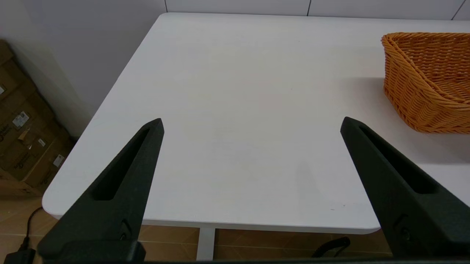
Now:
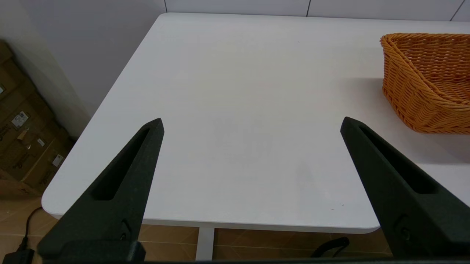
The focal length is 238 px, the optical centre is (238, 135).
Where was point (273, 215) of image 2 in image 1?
[273, 215]
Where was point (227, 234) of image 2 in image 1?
[228, 234]
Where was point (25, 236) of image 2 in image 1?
[27, 236]
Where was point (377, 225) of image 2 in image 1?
[378, 225]
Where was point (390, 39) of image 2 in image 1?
[392, 39]
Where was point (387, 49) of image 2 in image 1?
[388, 49]
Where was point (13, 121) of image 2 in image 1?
[14, 121]
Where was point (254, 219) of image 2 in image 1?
[254, 220]
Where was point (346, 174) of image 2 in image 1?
[347, 174]
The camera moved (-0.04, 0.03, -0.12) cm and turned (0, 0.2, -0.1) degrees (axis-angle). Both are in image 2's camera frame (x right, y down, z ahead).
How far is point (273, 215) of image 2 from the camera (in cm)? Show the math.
Match in image 1: (273, 215)
Lens distortion: small
Without the rotation = (273, 215) rotated by (0, -0.2, 0.1) degrees = (272, 215)
Disparity in x = 272 − 273 = -1 px, too small to triangulate
Depth by eye ≈ 28.1 cm
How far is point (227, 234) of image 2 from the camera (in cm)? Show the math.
Match in image 1: (228, 234)
Lens distortion: small
Without the rotation = (228, 234) rotated by (0, -0.2, 0.1) degrees = (227, 234)
Disparity in x = 227 − 227 = 0 px, too small to triangulate
Depth by eye ≈ 96.3 cm
